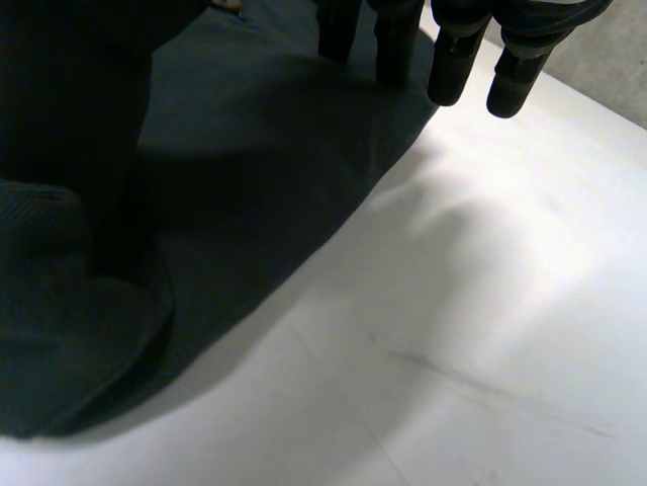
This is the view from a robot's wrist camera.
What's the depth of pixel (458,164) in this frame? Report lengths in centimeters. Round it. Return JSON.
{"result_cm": 24}
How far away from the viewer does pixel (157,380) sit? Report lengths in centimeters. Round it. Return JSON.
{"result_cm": 11}
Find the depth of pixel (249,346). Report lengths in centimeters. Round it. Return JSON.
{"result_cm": 12}
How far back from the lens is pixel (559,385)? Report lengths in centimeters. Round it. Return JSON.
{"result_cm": 14}
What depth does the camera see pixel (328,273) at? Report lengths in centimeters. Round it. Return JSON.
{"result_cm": 15}
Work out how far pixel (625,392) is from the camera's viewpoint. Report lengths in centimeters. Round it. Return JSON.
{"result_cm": 15}
